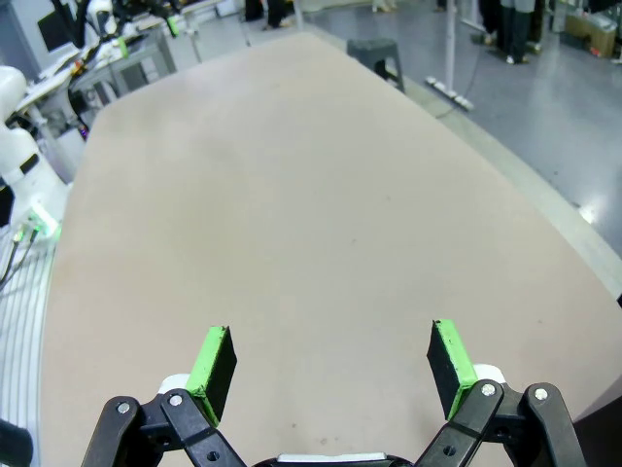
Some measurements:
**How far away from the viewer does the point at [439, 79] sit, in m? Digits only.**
2.320

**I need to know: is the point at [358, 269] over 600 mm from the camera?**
No

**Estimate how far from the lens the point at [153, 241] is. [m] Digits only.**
0.409

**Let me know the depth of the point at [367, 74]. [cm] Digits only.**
60.4

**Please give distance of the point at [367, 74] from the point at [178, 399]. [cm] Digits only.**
64.2

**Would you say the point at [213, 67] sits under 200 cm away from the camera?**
Yes

